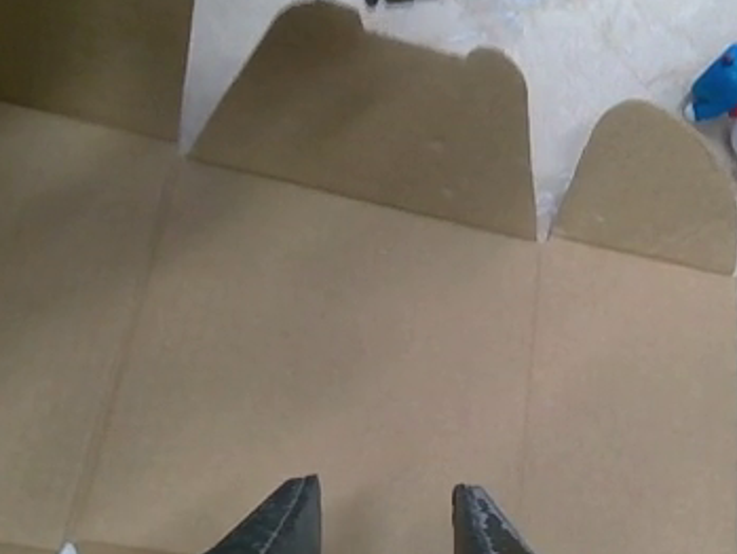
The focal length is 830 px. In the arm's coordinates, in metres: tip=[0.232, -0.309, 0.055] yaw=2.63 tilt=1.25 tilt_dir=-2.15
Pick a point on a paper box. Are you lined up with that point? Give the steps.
Paper box: at (34, 330)
Where the gripper would land if lowered straight down: (351, 550)
Offset right in the image ≈ -0.076 m
Offset up in the image ≈ 0.046 m
Image right, in the arm's axes = (cos(yaw), sin(yaw)) = (cos(2.63), sin(2.63)) = (-0.872, 0.490)
Image up, in the arm's axes = (-sin(yaw), cos(yaw)) = (-0.490, -0.872)
Move = offset right * image right + offset up * image up = -0.076 * (-0.872, 0.490) + 0.046 * (-0.490, -0.872) = (0.044, -0.077) m
New position = tip + move = (0.232, -0.309) + (0.044, -0.077) = (0.276, -0.386) m
Length of the move = sqrt(0.044^2 + (-0.077)^2) = 0.089 m
Lined up (within 0.02 m)? 0.089 >= 0.02, so no
